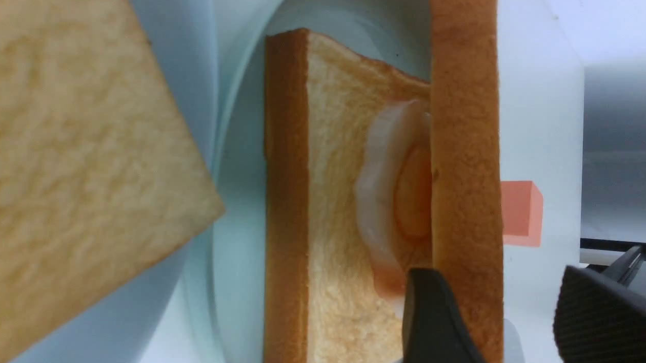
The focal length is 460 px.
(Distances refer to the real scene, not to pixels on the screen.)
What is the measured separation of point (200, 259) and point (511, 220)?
225 mm

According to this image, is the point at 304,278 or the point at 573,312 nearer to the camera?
the point at 573,312

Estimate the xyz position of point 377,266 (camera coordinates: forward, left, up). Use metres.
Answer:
(0.162, -0.019, -0.030)

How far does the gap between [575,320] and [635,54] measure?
2.015 ft

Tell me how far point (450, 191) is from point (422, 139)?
1.49 inches

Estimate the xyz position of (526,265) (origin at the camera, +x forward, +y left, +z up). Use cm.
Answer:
(48.4, -21.3, -8.9)

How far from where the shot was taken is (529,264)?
0.496 m

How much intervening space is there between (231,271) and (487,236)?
76 mm

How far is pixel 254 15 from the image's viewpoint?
0.144m

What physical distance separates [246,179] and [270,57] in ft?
0.127

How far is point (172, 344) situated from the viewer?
12.9 centimetres

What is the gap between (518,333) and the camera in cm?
45.6

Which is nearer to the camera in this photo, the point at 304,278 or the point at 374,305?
the point at 304,278

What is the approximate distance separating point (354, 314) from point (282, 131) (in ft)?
0.216

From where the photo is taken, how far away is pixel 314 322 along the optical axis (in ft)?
0.459

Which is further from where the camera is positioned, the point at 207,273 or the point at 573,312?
the point at 207,273

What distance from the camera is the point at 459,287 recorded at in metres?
0.128

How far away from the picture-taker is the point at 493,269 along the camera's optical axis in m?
0.127

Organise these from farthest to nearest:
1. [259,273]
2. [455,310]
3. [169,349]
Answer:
[259,273] → [169,349] → [455,310]

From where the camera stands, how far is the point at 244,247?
0.148m

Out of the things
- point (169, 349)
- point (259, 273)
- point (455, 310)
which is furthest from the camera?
point (259, 273)

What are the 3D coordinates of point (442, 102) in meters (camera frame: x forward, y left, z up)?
(0.136, -0.035, 0.023)

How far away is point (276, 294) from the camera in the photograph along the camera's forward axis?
14.6 cm
